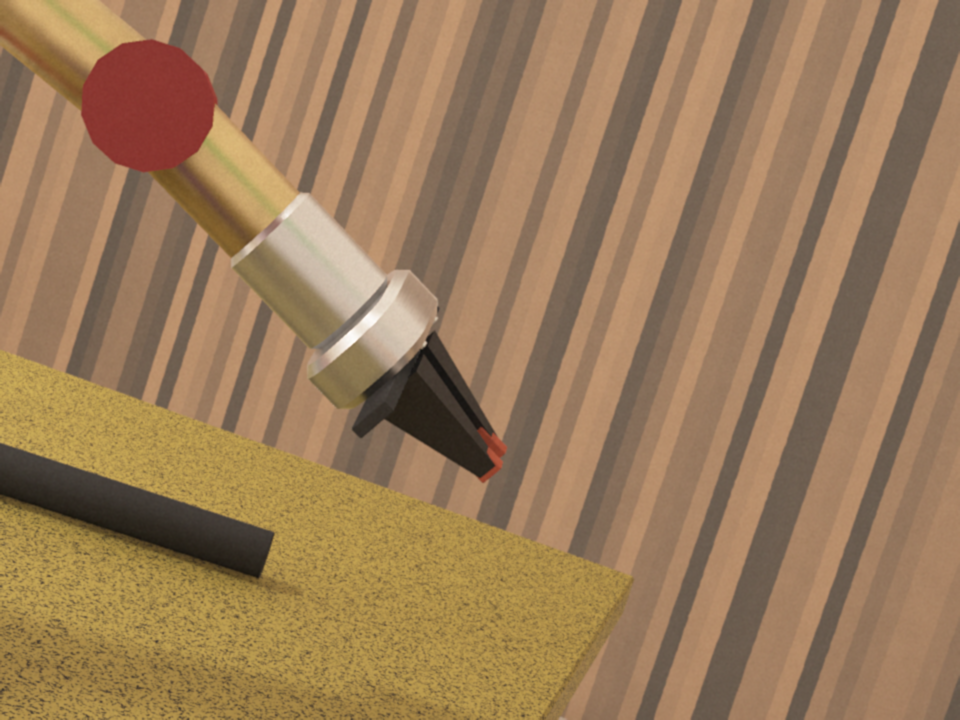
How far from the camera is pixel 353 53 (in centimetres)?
359.4

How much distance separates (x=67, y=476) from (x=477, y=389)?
254.2 cm

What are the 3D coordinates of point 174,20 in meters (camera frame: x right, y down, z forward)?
(-0.613, -0.681, 3.737)

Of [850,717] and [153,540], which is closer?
[153,540]

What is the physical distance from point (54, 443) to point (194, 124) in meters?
0.407

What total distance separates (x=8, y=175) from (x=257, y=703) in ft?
10.759

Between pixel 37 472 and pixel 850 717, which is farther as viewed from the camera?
pixel 850 717

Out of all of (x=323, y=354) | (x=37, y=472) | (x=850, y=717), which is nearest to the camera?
(x=323, y=354)

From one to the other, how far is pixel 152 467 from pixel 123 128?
1.371 ft

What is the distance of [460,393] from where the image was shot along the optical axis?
2.746ft

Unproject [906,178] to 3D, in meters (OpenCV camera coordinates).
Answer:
(0.735, -0.313, 3.212)

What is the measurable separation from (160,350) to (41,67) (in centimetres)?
297.4

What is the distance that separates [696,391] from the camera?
10.922ft

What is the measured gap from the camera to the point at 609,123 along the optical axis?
11.173ft

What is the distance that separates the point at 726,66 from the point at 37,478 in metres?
2.550

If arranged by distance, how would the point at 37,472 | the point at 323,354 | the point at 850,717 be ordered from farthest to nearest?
the point at 850,717, the point at 37,472, the point at 323,354

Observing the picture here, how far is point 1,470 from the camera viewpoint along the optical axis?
3.083 ft

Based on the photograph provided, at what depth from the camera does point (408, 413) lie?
0.811 m

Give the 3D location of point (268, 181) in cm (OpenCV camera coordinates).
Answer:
(-9.1, -7.6, 79.8)

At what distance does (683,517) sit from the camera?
3329 millimetres

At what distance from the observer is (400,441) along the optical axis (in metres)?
3.529

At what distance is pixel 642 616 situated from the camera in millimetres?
3349
